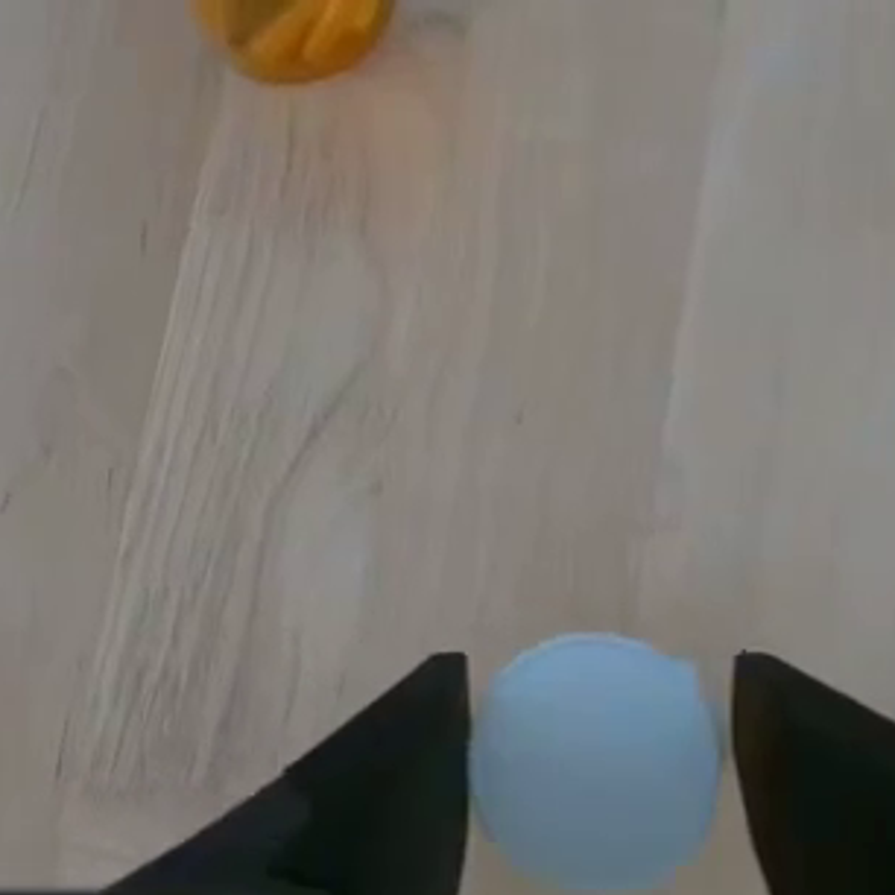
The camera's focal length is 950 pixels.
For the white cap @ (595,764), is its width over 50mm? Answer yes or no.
No

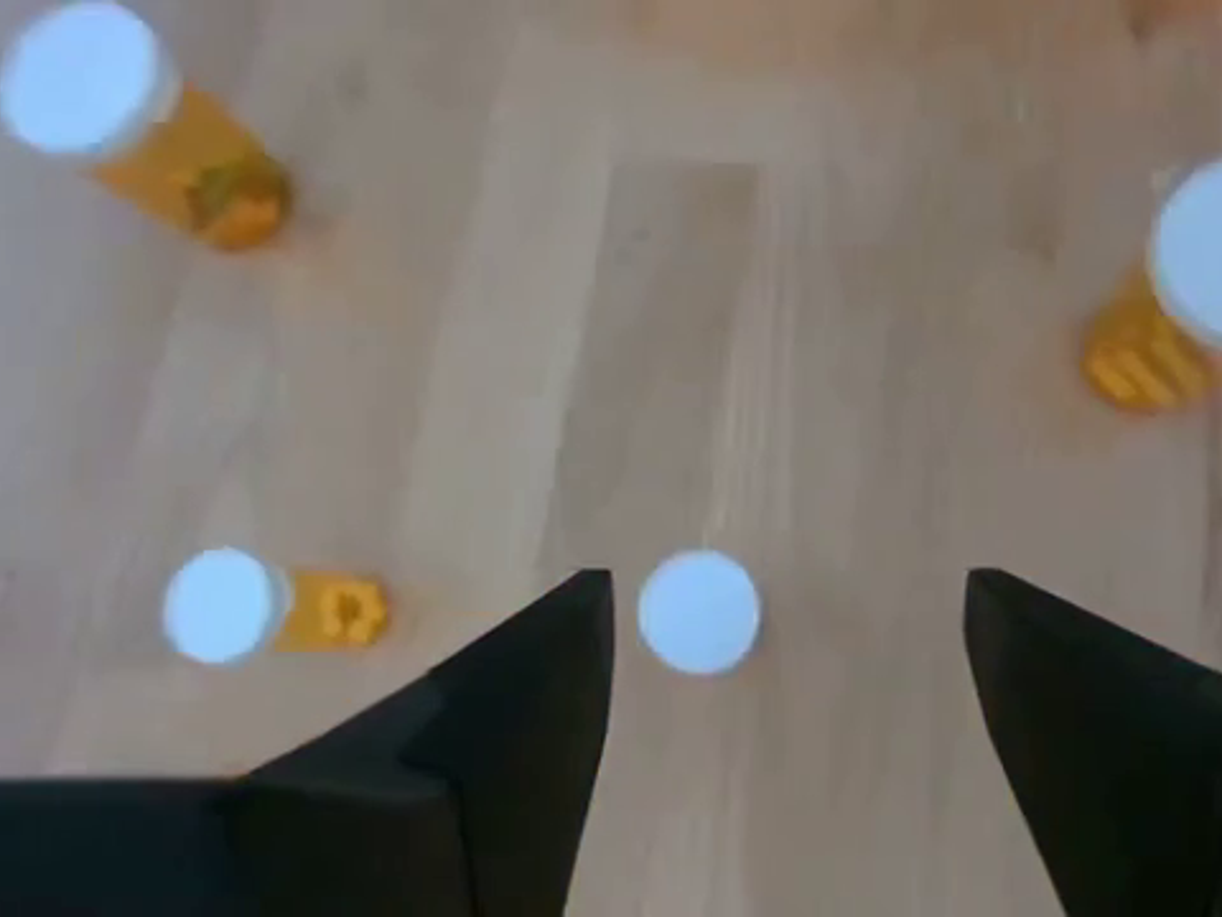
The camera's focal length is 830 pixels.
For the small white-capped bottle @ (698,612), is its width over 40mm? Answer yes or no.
No

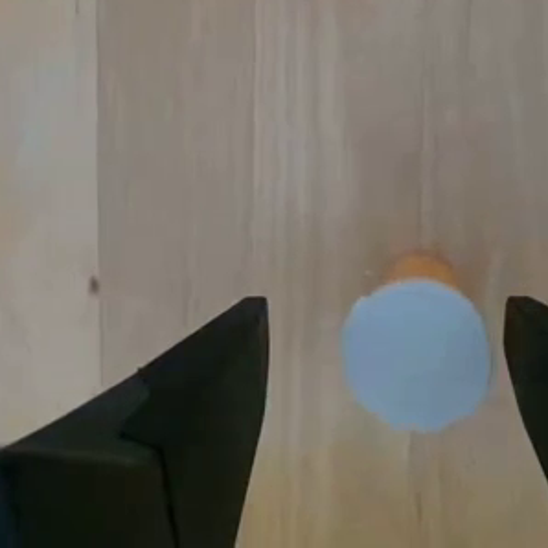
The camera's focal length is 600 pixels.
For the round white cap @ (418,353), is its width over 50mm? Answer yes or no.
No

